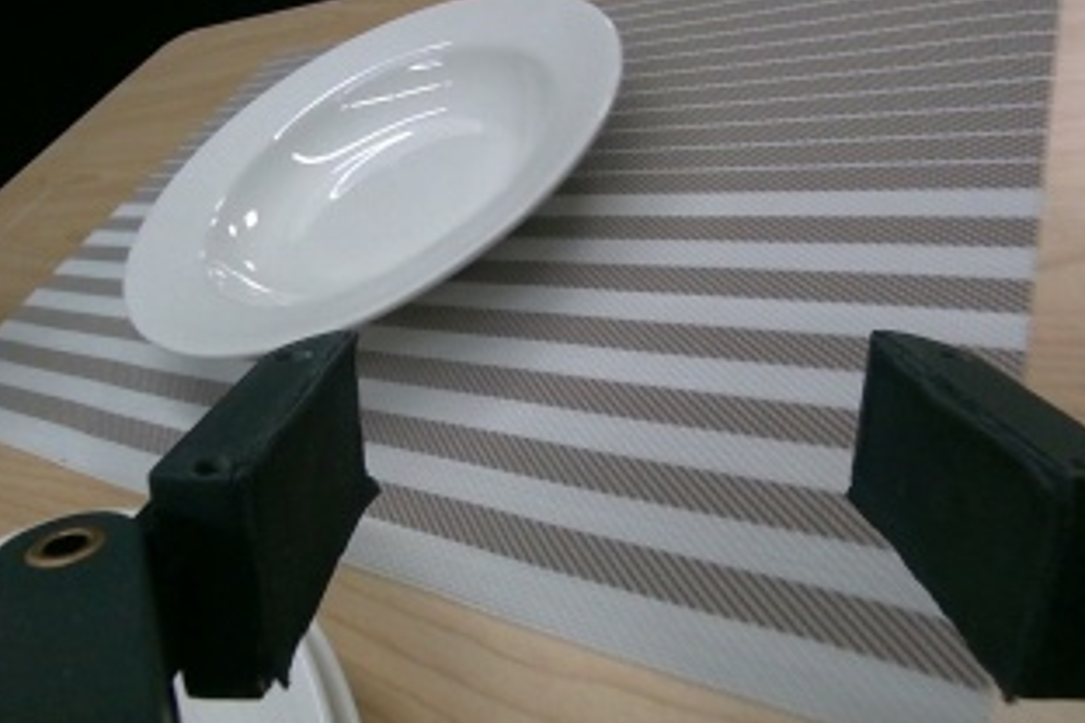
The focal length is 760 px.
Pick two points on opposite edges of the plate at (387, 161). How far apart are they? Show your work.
Physical span ≈ 20.2 cm
Edges: (137, 329), (603, 18)
Apparent span = sqrt((603 - 137)^2 + (329 - 18)^2) = 560 px
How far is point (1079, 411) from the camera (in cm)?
16.1
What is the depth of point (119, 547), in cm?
6.3
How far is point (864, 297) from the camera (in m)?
0.201
